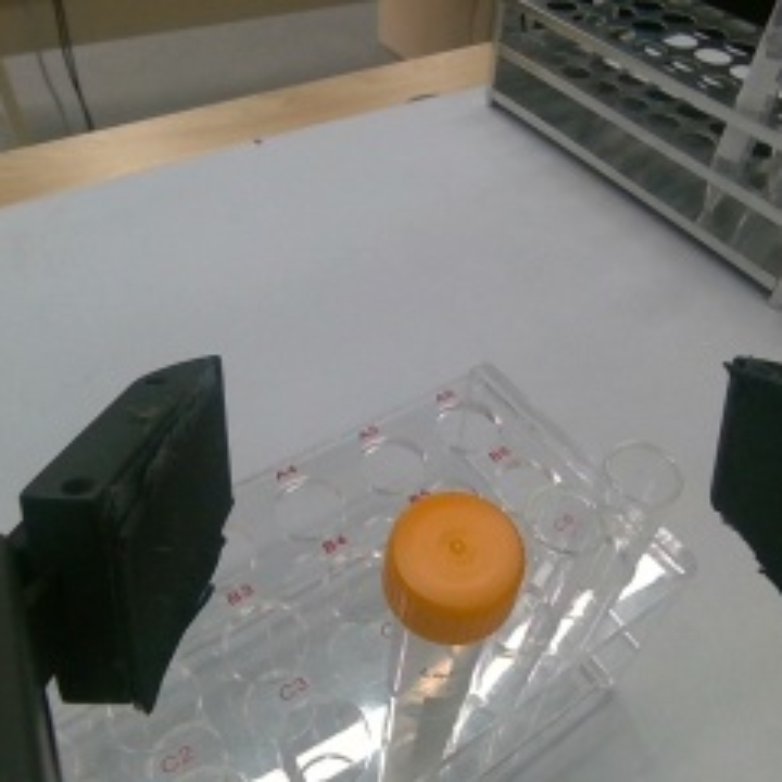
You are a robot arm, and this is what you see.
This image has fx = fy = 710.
1. Does the orange cap located at x=454, y=552 measure less than 40mm from side to side?
Yes.
2. Give me the range from the camera to the orange cap located at x=454, y=552. (in millimeters)
104mm.
3. What is the distance between the camera and the metal rack located at x=633, y=70 in millimeters?
364mm.
